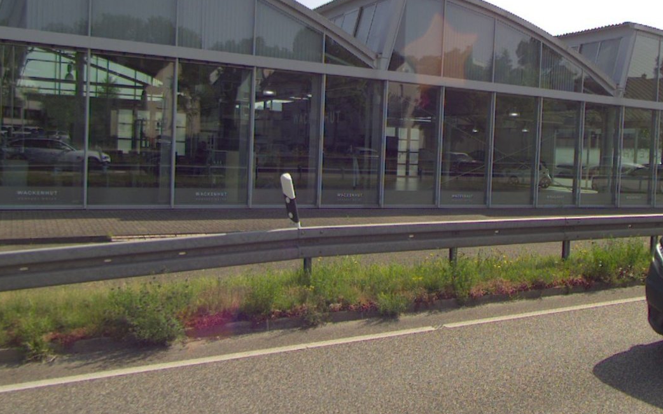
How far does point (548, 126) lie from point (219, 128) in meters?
20.9

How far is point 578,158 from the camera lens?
21.6m

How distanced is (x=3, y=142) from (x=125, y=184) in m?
6.87

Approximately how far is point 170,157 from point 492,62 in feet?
35.4

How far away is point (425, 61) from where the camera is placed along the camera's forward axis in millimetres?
18872

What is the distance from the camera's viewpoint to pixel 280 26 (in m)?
16.7

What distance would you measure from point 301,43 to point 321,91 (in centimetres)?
137

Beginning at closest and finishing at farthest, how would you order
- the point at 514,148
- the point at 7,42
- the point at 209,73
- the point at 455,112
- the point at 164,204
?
the point at 7,42 < the point at 164,204 < the point at 209,73 < the point at 455,112 < the point at 514,148

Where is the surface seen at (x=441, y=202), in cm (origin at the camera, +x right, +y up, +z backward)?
(345, 14, -1943)

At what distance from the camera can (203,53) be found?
1559 centimetres

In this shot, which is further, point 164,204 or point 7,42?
point 164,204

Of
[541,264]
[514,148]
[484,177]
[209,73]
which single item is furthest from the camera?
[514,148]

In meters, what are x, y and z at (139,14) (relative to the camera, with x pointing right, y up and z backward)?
(-4.69, 4.51, -15.21)

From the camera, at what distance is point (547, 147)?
39.3m

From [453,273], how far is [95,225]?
7.94 m

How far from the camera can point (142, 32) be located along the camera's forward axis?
15237 mm

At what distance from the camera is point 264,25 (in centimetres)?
1657

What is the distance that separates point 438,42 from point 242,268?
14487 mm

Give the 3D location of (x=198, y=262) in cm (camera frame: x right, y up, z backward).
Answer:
(-125, -50, -603)

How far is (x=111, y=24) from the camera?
48.9 feet

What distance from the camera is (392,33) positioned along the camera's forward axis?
18.1 meters

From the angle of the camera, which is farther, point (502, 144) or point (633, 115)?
point (502, 144)

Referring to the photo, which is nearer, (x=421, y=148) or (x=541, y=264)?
(x=541, y=264)
